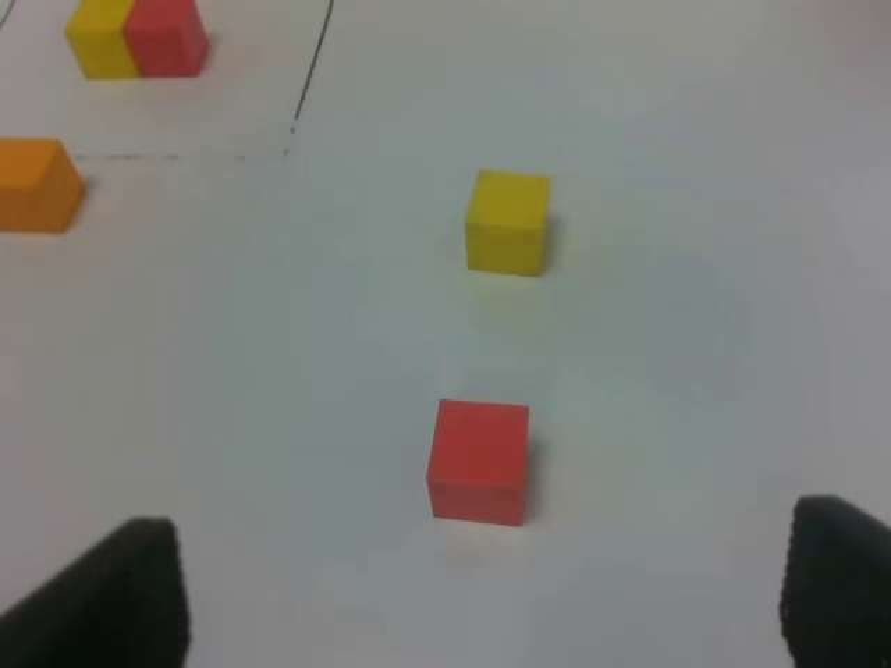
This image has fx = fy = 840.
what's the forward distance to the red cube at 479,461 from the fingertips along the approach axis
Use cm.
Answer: 21.0
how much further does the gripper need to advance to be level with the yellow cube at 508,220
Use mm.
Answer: 331
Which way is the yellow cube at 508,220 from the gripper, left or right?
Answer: right
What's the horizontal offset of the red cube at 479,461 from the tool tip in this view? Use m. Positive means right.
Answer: +0.012
